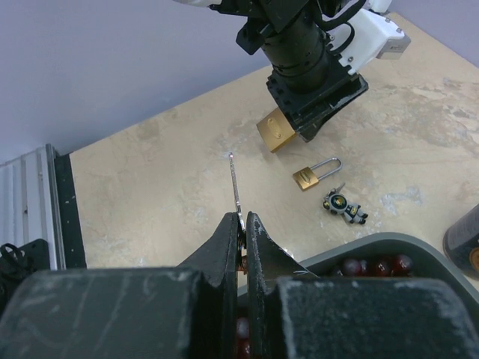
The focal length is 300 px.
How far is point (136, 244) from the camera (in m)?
0.424
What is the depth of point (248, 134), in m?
0.493
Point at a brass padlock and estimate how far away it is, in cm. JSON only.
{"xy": [277, 132], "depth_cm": 41.6}
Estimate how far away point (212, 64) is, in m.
0.554
